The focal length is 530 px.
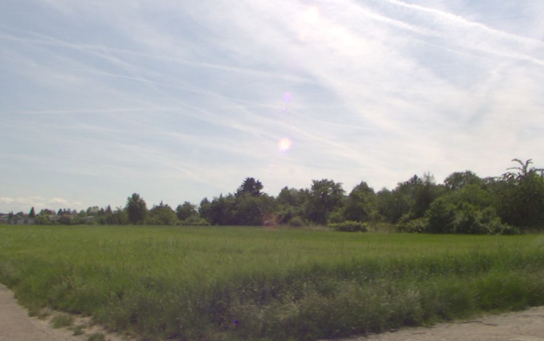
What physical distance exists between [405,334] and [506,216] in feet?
219

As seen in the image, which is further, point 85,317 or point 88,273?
point 88,273

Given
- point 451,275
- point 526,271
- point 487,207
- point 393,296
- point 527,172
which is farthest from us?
point 487,207

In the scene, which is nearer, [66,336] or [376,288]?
[66,336]

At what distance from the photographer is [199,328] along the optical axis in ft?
22.7

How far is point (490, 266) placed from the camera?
1121 cm

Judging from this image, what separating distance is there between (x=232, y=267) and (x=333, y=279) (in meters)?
2.02

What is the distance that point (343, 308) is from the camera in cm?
721

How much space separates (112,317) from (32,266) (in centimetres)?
757

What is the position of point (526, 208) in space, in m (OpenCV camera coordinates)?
(32.12, 4.72, 68.20)

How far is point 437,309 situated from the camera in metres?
8.15

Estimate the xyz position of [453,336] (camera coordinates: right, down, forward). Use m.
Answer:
(2.39, 2.10, 6.89)

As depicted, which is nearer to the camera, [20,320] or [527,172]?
[20,320]

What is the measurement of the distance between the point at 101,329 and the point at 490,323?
5.98m

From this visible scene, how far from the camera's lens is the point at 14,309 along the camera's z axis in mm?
10432

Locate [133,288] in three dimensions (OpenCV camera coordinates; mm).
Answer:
(-2373, 1917, 8813)

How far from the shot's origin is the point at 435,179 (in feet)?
265

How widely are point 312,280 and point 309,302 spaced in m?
1.62

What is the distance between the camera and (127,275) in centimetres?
946

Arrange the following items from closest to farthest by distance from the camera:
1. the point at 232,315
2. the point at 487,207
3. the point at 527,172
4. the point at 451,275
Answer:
the point at 232,315 → the point at 451,275 → the point at 527,172 → the point at 487,207

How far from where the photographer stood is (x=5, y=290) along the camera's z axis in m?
13.7

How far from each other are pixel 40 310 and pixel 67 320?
1543 mm

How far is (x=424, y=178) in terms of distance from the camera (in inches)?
3199
